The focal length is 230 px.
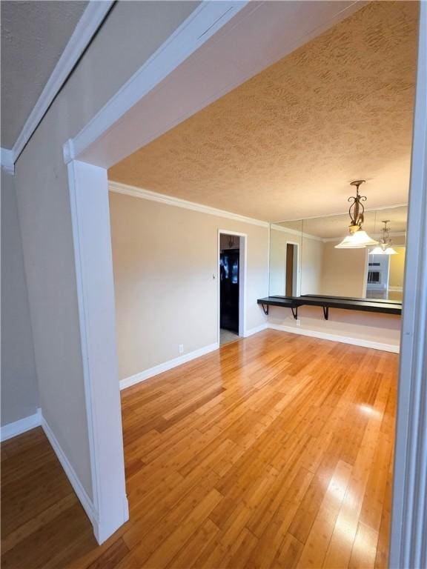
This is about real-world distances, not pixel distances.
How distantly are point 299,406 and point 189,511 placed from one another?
1.48m

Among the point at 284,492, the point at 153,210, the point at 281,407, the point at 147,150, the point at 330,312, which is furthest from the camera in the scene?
the point at 330,312

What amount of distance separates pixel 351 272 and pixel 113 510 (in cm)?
450

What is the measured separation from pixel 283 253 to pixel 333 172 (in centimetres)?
292

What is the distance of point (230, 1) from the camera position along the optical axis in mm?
495

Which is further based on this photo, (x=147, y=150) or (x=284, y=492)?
(x=147, y=150)

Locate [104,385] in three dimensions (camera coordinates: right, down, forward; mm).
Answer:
(-584, 540, 1249)

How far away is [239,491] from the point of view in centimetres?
156

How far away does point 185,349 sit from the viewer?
3.55 meters

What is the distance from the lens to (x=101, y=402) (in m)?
1.24

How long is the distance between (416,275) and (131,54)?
3.31ft

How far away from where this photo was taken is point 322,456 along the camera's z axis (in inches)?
72.7

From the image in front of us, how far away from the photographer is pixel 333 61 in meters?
1.08

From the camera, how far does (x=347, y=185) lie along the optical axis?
8.76 feet

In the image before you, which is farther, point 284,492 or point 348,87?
point 284,492

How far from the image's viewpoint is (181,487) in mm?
1581

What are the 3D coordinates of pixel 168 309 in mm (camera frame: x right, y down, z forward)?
(-627, 347, 3270)

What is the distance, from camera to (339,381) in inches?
117

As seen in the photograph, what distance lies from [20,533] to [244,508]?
1.30 meters

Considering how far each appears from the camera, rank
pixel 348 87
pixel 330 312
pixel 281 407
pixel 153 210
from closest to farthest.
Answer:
pixel 348 87, pixel 281 407, pixel 153 210, pixel 330 312

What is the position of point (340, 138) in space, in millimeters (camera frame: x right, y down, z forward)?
(937, -1074, 1725)

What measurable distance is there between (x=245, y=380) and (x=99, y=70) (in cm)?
305

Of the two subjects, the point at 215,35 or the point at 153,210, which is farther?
the point at 153,210
